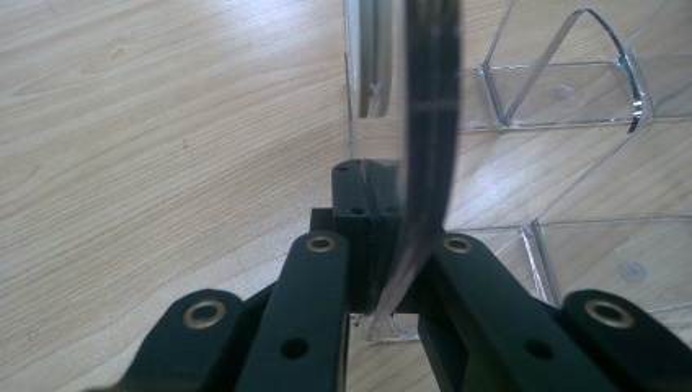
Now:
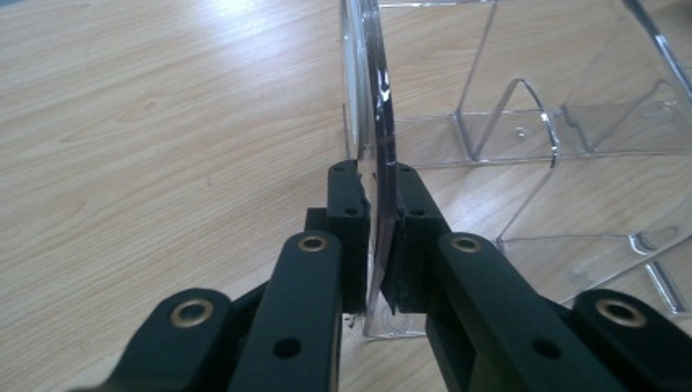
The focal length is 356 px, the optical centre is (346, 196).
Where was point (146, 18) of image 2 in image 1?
out of view
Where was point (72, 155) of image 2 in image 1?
[26, 111]
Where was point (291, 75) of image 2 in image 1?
[285, 18]
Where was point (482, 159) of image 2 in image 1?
[513, 124]
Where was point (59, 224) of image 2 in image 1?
[8, 191]
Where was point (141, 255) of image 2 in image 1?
[102, 230]
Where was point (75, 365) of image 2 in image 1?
[21, 358]
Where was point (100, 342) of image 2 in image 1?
[51, 331]
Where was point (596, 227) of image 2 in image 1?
[652, 206]
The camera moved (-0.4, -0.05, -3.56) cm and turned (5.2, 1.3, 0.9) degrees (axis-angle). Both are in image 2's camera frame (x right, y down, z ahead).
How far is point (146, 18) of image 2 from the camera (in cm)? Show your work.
In image 1: out of view, so can't triangulate
Depth by eye: about 31.5 cm
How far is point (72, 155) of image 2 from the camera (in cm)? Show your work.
In image 1: (26, 111)
Lens distortion: small
With the camera's turn undone = (26, 111) rotated by (-5.2, -1.3, -0.9) degrees = (16, 148)
Disparity in x = 16 - 72 = -56 px
Pixels from centre = 16 - 346 = -330 px
Depth = (focal length * move right - pixels from centre * move ahead) / disparity = (356 * (-0.4) - (-330) * (-3.56)) / (-56) = (-142.4 - 1174.8) / (-56) = -1317.2 / (-56) = 23.5 cm
